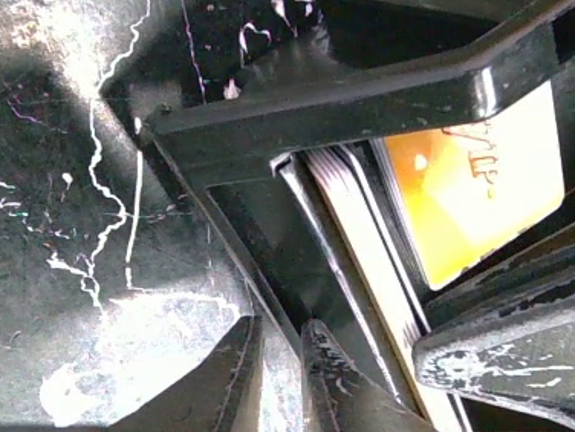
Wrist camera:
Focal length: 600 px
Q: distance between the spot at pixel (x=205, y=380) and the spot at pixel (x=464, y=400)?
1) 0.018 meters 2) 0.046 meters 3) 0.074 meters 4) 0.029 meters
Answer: 3
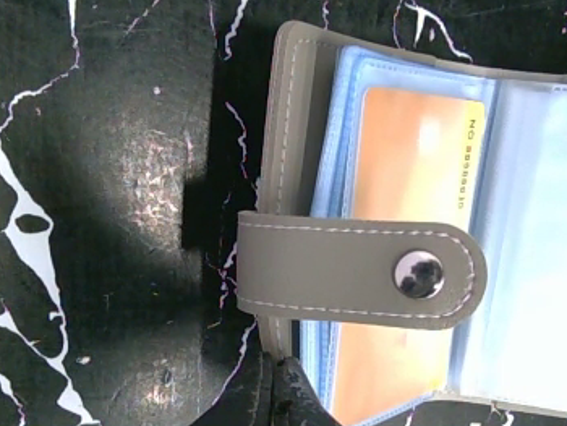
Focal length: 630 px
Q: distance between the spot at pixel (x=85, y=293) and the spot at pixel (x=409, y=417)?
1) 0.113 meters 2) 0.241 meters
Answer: 1
